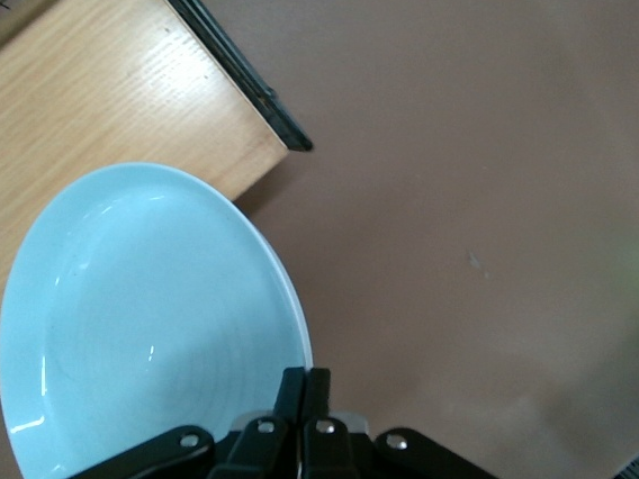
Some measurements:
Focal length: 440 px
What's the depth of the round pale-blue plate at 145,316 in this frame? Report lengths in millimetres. 204 mm
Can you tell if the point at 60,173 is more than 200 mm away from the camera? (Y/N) Y
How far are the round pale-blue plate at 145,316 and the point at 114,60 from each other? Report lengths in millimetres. 151 mm
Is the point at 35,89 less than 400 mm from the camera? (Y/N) Y
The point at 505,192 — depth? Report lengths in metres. 0.479 m
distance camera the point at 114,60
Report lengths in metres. 0.252 m
